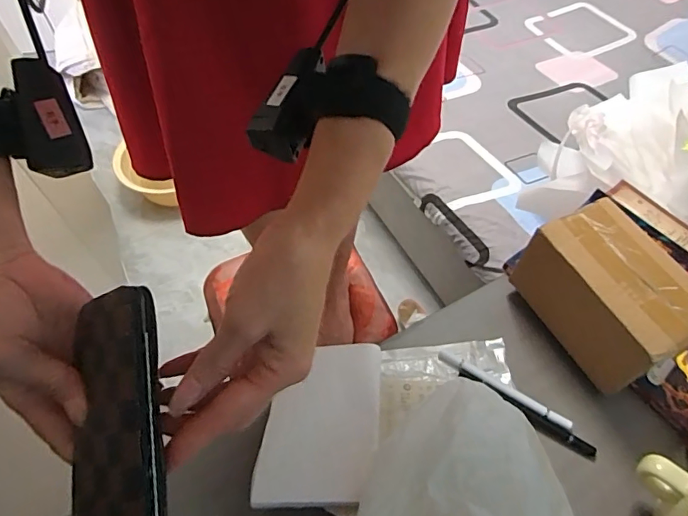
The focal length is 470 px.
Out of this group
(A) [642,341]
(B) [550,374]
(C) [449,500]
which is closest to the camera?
(C) [449,500]

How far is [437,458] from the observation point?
0.31 m

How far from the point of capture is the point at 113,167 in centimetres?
151.3

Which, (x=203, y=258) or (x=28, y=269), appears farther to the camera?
(x=203, y=258)

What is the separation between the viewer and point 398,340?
499 millimetres

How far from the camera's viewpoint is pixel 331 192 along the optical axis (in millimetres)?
246

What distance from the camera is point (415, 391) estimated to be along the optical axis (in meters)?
0.47

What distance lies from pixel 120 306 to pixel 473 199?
96.9 centimetres

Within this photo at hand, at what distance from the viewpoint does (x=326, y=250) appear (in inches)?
9.46

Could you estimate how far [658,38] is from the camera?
4.691 feet

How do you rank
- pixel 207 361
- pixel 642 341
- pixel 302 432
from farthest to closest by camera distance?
pixel 302 432
pixel 642 341
pixel 207 361

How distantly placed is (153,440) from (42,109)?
0.21 m

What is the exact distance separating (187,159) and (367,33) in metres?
0.30

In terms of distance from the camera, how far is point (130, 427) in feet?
0.81

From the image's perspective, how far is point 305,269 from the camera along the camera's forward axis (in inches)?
9.26

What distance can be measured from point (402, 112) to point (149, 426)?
0.21 meters

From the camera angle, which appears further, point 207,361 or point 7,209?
point 7,209

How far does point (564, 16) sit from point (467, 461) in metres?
1.71

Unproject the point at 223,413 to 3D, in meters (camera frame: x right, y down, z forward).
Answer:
(-0.060, 0.079, 0.248)

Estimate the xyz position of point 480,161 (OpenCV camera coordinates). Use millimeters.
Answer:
(352, -246, 1176)

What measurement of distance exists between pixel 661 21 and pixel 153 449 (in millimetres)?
1891

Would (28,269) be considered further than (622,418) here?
No

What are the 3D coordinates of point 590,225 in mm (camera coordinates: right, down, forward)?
(236, -31, 434)
